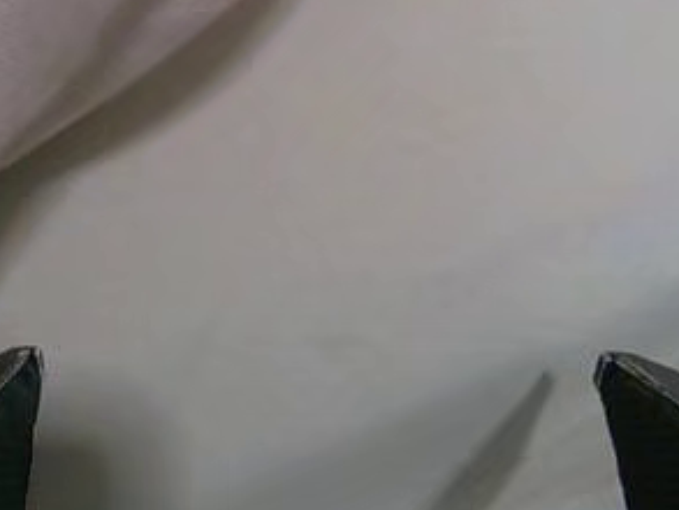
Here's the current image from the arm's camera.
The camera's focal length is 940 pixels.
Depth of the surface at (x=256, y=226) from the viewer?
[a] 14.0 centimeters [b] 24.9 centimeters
a
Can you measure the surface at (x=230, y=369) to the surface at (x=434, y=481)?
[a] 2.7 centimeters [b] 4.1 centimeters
b
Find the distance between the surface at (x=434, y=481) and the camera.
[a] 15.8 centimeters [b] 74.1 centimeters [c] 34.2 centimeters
a
